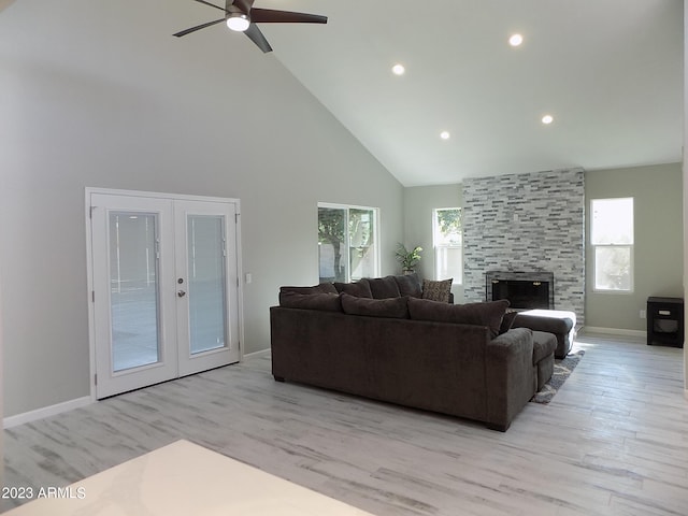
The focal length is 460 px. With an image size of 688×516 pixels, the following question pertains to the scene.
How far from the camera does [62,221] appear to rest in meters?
4.28

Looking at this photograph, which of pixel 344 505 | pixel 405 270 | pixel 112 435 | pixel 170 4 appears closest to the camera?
pixel 344 505

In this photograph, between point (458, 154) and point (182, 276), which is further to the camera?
point (458, 154)

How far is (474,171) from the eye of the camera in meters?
8.20

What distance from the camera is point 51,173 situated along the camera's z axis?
4184 millimetres

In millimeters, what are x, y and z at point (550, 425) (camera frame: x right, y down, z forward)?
(1672, 1351, 3750)

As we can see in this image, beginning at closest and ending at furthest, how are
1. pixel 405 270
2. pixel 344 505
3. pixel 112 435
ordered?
pixel 344 505, pixel 112 435, pixel 405 270

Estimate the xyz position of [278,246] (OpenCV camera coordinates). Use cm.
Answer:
(-91, -16, 652)

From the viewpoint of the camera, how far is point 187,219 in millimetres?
5336

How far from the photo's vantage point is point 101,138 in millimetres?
4555

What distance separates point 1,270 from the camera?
3.93m

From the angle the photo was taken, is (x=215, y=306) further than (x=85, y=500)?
Yes

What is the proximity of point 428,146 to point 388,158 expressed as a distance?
0.94 metres

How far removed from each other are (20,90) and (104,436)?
3009 millimetres

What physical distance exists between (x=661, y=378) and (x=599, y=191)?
11.4 feet

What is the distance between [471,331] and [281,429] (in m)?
1.73

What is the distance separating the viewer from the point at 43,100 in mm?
4137

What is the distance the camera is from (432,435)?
11.8 ft

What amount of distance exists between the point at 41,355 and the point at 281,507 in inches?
160

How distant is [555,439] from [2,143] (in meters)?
5.03

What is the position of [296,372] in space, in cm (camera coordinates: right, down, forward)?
(-50, 121, 490)

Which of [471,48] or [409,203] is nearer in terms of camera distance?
[471,48]

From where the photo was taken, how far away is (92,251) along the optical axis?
449cm
